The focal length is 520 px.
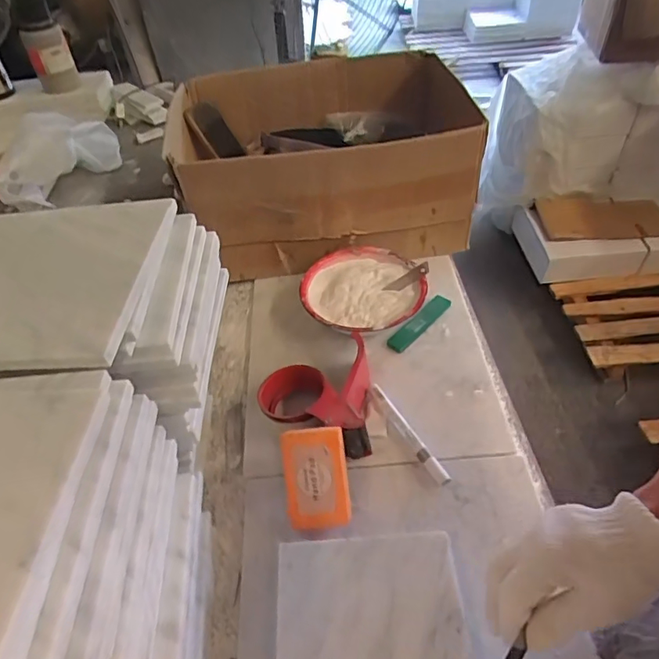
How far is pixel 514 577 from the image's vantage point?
0.369m

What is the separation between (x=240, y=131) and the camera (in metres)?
1.003

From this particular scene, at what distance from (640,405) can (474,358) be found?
1.009 metres

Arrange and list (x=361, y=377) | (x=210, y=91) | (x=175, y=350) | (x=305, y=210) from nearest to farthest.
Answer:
(x=175, y=350)
(x=361, y=377)
(x=305, y=210)
(x=210, y=91)

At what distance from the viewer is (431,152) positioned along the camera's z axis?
66.7 centimetres

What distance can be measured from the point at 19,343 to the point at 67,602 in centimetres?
15.3

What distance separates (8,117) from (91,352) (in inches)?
51.85

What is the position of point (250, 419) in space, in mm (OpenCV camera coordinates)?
(-96, 109, 632)

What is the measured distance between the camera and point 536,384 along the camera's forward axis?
1.508 metres

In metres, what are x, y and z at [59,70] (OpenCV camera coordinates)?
(-0.653, -0.629, 1.257)

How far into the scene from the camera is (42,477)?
0.243m

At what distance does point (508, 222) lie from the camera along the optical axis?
5.890 feet

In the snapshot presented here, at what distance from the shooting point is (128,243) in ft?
1.202

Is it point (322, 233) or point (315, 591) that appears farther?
point (322, 233)

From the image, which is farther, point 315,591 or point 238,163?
point 238,163

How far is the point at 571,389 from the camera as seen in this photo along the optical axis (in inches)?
57.91

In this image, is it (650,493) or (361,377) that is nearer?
(650,493)

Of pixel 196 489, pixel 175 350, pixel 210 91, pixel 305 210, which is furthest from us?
pixel 210 91

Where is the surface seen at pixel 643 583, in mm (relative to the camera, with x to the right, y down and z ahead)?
(204, 165, 336)

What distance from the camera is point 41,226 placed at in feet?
1.281

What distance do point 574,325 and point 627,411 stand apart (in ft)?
0.905

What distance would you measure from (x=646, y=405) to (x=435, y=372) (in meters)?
1.073

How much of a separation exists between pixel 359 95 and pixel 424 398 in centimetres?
62.7
